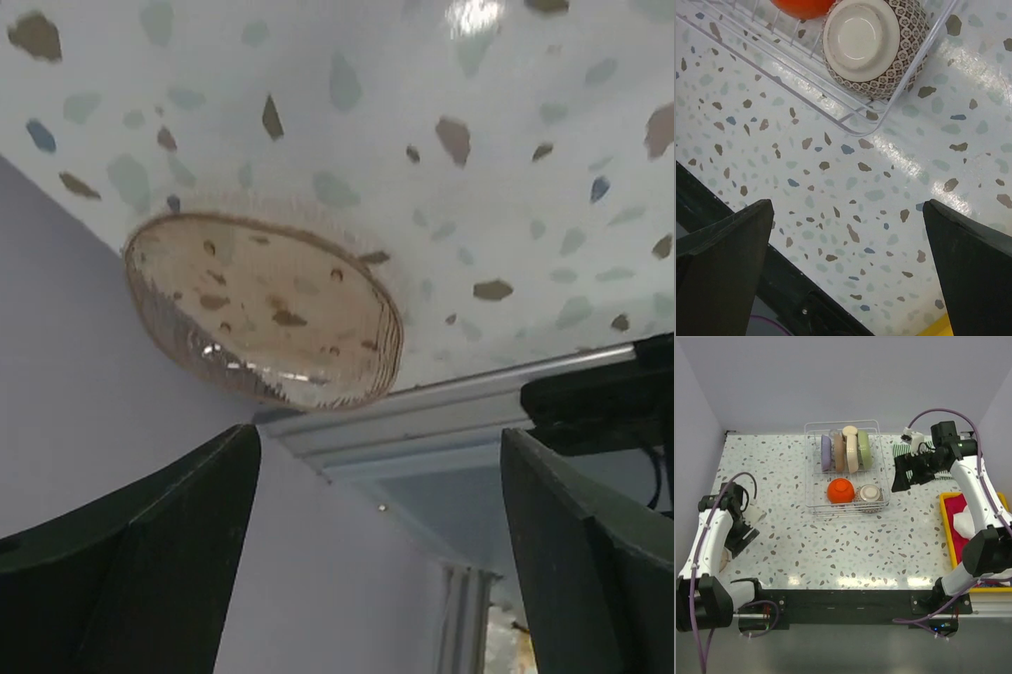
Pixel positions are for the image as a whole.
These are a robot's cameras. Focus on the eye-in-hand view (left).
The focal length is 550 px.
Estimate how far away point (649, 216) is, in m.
0.22
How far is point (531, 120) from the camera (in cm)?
19.7
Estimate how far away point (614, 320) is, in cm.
26.6
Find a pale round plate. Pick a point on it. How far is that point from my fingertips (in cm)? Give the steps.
Where the fingertips would meet: at (378, 431), depth: about 14.8 cm
Pale round plate: at (263, 312), depth: about 30.3 cm
Ahead = object depth - fingertip depth = 30.3 - 14.8 = 15.5 cm
Right of the fingertips: about -7.3 cm
Down from the fingertips: about -4.0 cm
Straight-line distance = sqrt(ahead^2 + right^2 + down^2) = sqrt(15.5^2 + (-7.3)^2 + (-4.0)^2) = 17.6 cm
